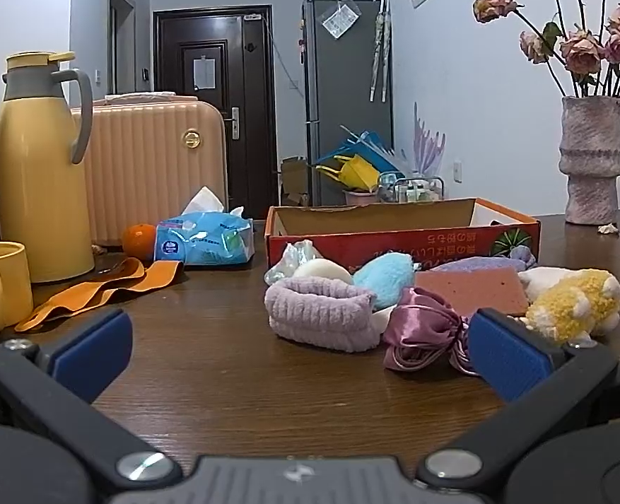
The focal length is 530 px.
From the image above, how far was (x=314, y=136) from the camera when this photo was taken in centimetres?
333.5

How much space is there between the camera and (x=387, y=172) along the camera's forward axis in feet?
9.190

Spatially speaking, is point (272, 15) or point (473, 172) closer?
point (473, 172)

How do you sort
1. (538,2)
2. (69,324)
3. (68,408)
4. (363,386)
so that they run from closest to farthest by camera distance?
(68,408), (363,386), (69,324), (538,2)

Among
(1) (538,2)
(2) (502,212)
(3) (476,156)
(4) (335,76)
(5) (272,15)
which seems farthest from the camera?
(5) (272,15)

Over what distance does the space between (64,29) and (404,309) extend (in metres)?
2.930

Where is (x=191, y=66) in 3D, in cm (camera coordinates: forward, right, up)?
(472.0, -113.4, 174.8)

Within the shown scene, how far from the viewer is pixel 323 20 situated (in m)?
3.136

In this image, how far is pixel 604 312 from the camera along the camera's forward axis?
0.402 m

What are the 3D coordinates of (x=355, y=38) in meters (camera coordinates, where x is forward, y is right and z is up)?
(3.170, 0.298, 1.351)

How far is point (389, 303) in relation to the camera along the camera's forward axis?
0.495 metres

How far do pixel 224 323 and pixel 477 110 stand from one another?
5.581 ft

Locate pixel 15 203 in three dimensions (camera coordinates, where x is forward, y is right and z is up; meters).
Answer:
(0.603, -0.377, 0.053)

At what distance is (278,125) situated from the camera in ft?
16.093

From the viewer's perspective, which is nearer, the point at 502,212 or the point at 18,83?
the point at 18,83

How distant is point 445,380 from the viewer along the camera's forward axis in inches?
14.91

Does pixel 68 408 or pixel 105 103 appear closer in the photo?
pixel 68 408

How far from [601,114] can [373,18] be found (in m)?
2.652

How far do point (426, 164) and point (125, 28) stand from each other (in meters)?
2.844

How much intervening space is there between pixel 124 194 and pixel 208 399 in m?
0.516

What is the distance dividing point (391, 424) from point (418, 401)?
3.6 centimetres

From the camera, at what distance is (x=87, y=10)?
2.851 meters

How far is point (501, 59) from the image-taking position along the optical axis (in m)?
1.641
